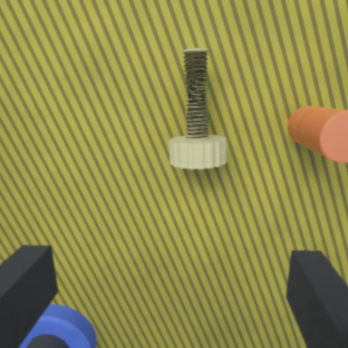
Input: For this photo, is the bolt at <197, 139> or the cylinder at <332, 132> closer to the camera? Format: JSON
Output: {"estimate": "cylinder"}
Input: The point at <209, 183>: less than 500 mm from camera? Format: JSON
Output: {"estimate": true}
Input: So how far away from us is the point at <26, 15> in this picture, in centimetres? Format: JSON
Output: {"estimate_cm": 24}
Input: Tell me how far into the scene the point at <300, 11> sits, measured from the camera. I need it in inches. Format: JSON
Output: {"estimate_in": 9}
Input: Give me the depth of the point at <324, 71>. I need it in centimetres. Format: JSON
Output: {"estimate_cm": 23}
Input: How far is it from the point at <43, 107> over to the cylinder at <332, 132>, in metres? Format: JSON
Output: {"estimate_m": 0.24}
